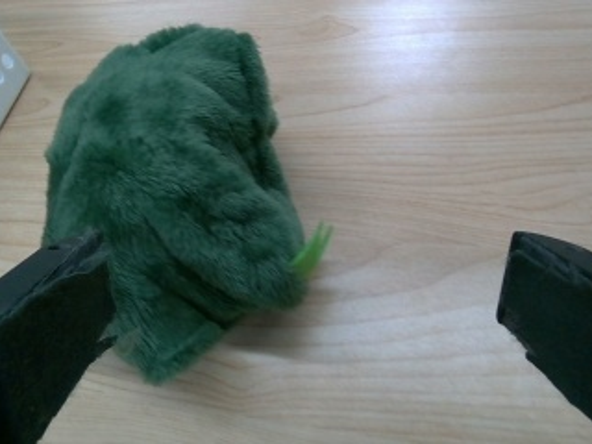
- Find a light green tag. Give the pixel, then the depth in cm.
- (309,250), 14.4 cm
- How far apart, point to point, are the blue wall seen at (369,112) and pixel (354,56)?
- There isn't a blue wall in this view.
